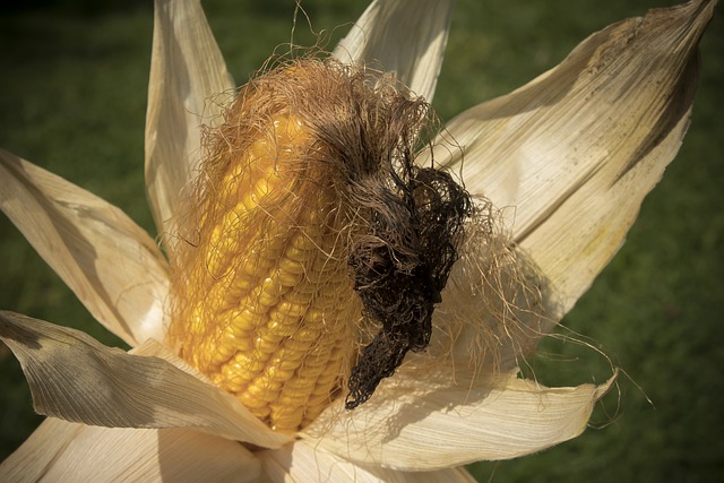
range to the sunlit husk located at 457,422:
40.3cm.
